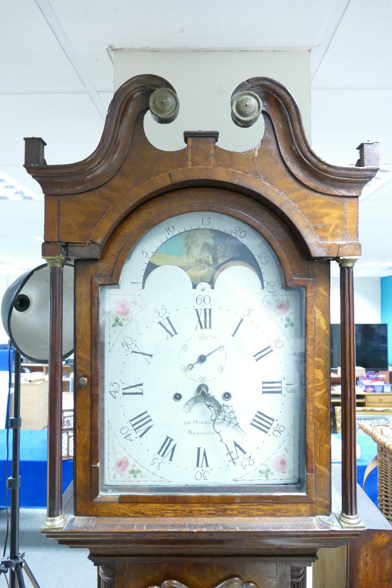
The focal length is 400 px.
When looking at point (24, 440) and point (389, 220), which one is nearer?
point (24, 440)

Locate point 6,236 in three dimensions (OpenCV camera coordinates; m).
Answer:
(-2.03, -0.62, 4.31)

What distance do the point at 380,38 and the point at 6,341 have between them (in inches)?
437

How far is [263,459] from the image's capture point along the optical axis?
0.72 metres

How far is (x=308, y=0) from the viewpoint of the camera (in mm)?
759

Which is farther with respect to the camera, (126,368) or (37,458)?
(37,458)

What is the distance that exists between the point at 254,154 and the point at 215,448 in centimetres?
53

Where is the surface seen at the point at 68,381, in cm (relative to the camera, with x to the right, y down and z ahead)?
(-205, 140, 648)

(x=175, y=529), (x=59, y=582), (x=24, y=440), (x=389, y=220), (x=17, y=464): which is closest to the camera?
(x=175, y=529)

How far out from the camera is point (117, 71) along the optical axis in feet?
3.03

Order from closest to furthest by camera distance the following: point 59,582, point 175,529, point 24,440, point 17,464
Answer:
point 175,529 → point 17,464 → point 59,582 → point 24,440

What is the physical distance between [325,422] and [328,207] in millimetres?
376

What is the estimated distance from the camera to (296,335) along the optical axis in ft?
2.41

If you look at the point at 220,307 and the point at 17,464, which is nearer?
the point at 220,307

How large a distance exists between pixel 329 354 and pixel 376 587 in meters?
0.76

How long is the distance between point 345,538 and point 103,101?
1.21m

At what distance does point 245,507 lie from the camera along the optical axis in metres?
0.69

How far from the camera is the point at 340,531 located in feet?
2.14

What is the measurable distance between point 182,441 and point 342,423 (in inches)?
11.2

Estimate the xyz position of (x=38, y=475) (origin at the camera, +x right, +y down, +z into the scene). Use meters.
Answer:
(-0.95, 1.09, 2.42)

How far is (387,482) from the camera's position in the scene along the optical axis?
3.77 ft

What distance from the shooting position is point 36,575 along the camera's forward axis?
223cm

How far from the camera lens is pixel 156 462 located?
723 millimetres
